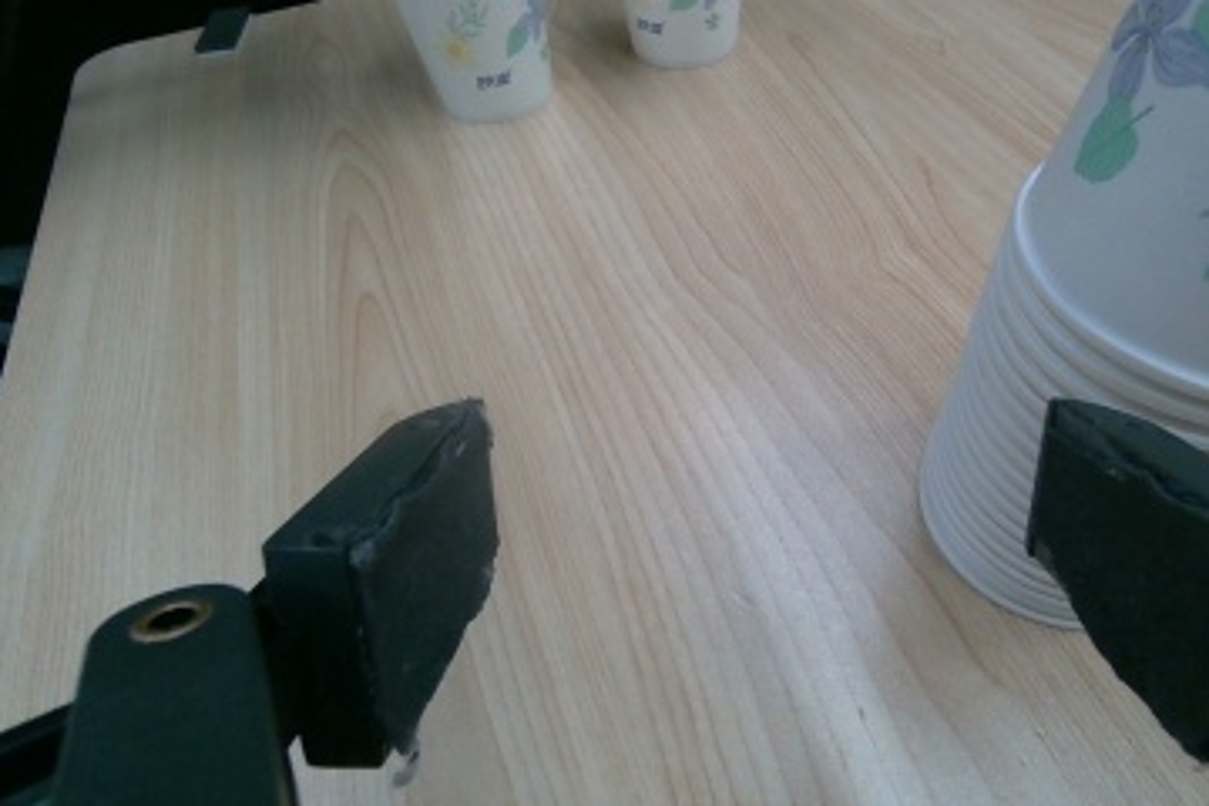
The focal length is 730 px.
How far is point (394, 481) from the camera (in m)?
0.069
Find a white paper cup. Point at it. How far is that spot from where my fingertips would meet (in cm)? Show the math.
Where the fingertips would meet: pixel (761, 445), depth ≈ 11.2 cm
White paper cup: pixel (481, 38), depth ≈ 30.4 cm
Forward = object depth - fingertip depth = 30.4 - 11.2 = 19.2 cm
Right of the fingertips ≈ -10.2 cm
Down from the fingertips ≈ -15.9 cm
Straight-line distance = √(forward² + right² + down²) = √(19.2² + (-10.2)² + (-15.9)²) = 26.9 cm
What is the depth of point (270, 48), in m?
0.388
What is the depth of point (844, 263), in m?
0.268
